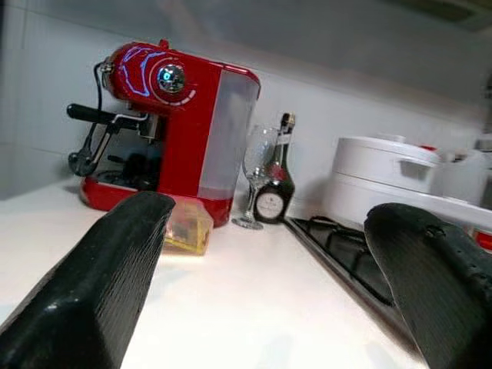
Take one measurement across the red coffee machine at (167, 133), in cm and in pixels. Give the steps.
True span: about 33.4 cm
Endpoints: (67, 109), (243, 152)
Apparent span = sqrt((243 - 67)^2 + (152 - 109)^2) = 181 px
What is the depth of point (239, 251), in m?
0.472
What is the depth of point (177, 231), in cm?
39.8
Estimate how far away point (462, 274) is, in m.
0.062
